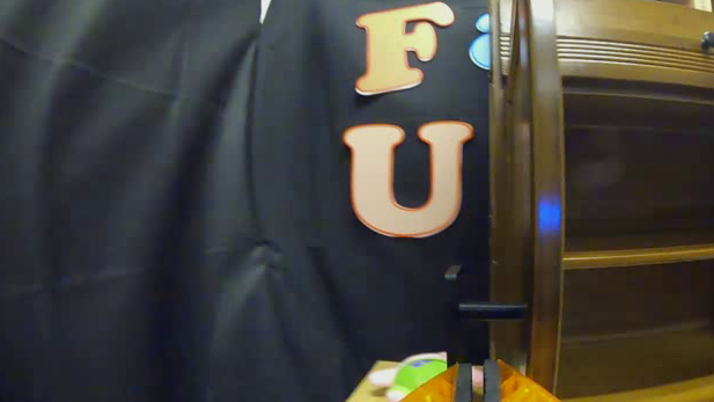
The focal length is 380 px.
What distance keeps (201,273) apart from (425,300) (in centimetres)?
53.5

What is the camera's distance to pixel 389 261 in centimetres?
89.9

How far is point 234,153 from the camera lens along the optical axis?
0.880 metres

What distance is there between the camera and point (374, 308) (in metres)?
0.927

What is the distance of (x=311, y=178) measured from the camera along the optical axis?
3.211ft

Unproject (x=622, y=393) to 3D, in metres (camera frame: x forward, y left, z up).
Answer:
(0.433, -0.418, -0.390)

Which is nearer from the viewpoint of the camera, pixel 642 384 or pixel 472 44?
pixel 642 384

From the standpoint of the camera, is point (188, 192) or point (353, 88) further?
point (353, 88)

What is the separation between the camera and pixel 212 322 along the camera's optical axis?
2.522 ft

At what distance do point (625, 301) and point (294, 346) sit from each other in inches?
32.42

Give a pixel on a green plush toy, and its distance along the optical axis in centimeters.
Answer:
(416, 373), 62.2 centimeters

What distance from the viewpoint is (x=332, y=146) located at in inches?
37.57

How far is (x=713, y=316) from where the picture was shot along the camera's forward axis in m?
0.536

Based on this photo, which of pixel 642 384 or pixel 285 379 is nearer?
pixel 642 384

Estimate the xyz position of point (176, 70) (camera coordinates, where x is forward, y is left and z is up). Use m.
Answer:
(0.724, 0.434, 0.316)

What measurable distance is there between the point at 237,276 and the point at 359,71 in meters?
0.659

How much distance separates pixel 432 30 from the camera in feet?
2.923

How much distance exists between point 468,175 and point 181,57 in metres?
0.751
